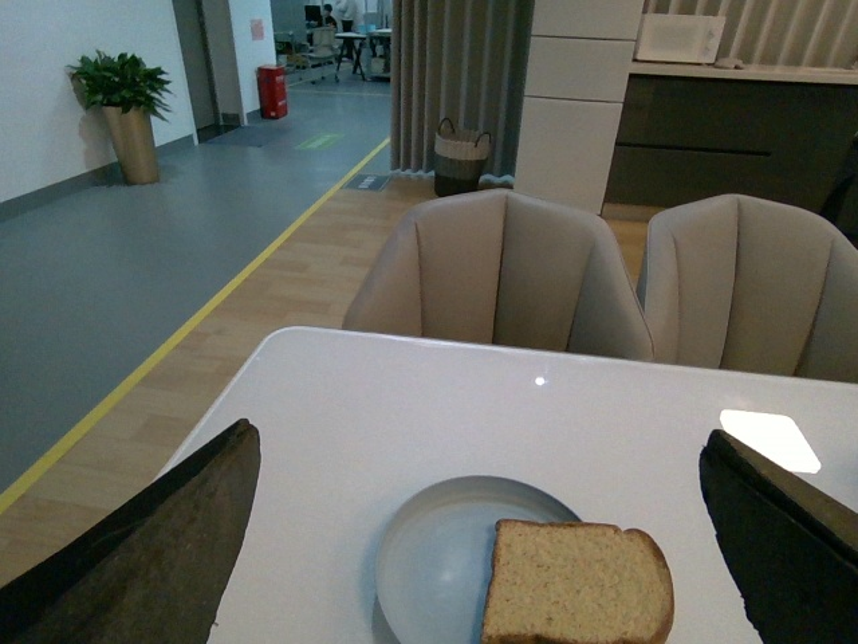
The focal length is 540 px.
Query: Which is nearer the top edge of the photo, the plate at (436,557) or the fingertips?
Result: the fingertips
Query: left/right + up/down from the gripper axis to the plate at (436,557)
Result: left: 1 millimeter, down: 347 millimeters
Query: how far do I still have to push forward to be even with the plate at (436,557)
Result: 235 millimeters
